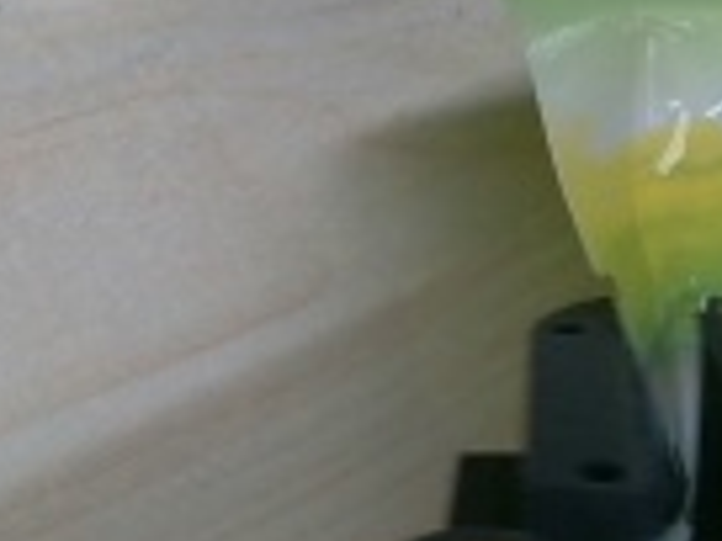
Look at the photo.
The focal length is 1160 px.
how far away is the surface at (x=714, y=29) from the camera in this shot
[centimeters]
11.7 cm.
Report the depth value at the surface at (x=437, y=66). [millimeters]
148 mm.
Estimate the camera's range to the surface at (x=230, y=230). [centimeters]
13.8 cm.
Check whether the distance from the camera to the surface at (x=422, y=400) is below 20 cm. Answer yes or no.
Yes.
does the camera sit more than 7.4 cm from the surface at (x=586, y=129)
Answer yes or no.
Yes.
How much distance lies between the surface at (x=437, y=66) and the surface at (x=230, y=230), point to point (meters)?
0.033 m.
